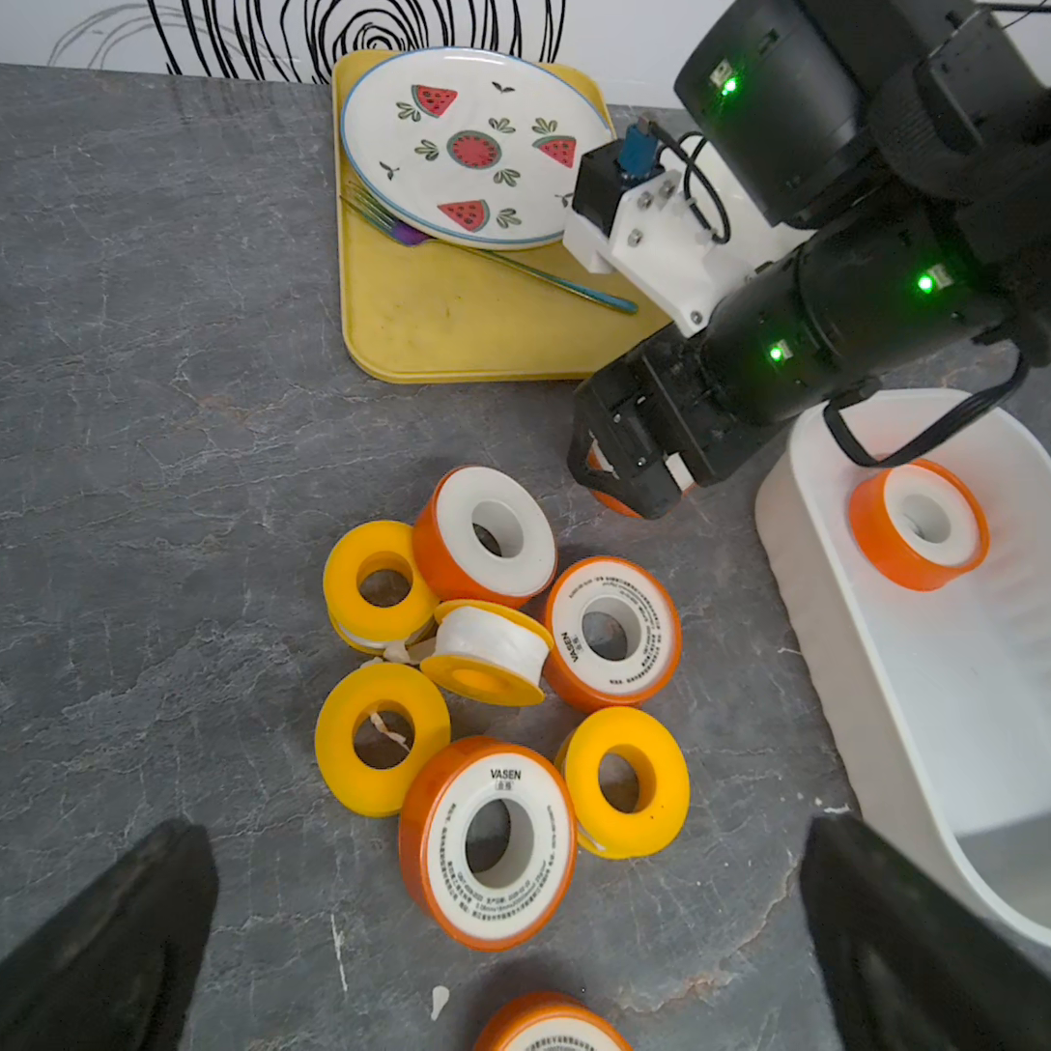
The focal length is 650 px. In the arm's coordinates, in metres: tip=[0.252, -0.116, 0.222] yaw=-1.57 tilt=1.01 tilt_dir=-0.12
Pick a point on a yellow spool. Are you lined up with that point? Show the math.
Yellow spool: pixel (623, 730)
Where the gripper would land if lowered vertically: (423, 867)
Gap right in the picture ≈ 0.090 m
Gap up in the picture ≈ 0.052 m
Picture right, in the arm's axes = (cos(yaw), sin(yaw)) = (cos(-1.57), sin(-1.57)) = (0.001, -1.000)
Picture up, in the arm's axes = (-sin(yaw), cos(yaw)) = (1.000, 0.001)
Move = gap right × picture right + gap up × picture up = 0.090 × (0.001, -1.000) + 0.052 × (1.000, 0.001) = (0.052, -0.090) m
Target = tip + move = (0.252, -0.116) + (0.052, -0.090) = (0.304, -0.206) m
Length of the move = √(0.052² + (-0.090)²) = 0.104 m
Lined up (within 0.02 m)? 0.104 ≥ 0.02, so no
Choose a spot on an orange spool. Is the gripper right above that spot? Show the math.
Orange spool: pixel (920, 553)
Where the gripper would land if lowered vertically: (423, 867)
Gap right in the picture ≈ 0.269 m
Gap up in the picture ≈ 0.143 m
Picture right, in the arm's axes = (cos(yaw), sin(yaw)) = (cos(-1.57), sin(-1.57)) = (0.001, -1.000)
Picture up, in the arm's axes = (-sin(yaw), cos(yaw)) = (1.000, 0.001)
Move = gap right × picture right + gap up × picture up = 0.269 × (0.001, -1.000) + 0.143 × (1.000, 0.001) = (0.143, -0.269) m
Target = tip + move = (0.252, -0.116) + (0.143, -0.269) = (0.395, -0.385) m
Length of the move = √(0.143² + (-0.269)²) = 0.305 m
Lined up (within 0.02 m)? 0.305 ≥ 0.02, so no
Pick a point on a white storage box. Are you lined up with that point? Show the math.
White storage box: pixel (1042, 767)
Where the gripper would land if lowered vertically: (423, 867)
Gap right in the picture ≈ 0.329 m
Gap up in the picture ≈ 0.044 m
Picture right, in the arm's axes = (cos(yaw), sin(yaw)) = (cos(-1.57), sin(-1.57)) = (0.001, -1.000)
Picture up, in the arm's axes = (-sin(yaw), cos(yaw)) = (1.000, 0.001)
Move = gap right × picture right + gap up × picture up = 0.329 × (0.001, -1.000) + 0.044 × (1.000, 0.001) = (0.044, -0.329) m
Target = tip + move = (0.252, -0.116) + (0.044, -0.329) = (0.296, -0.445) m
Length of the move = √(0.044² + (-0.329)²) = 0.332 m
Lined up (within 0.02 m)? 0.332 ≥ 0.02, so no
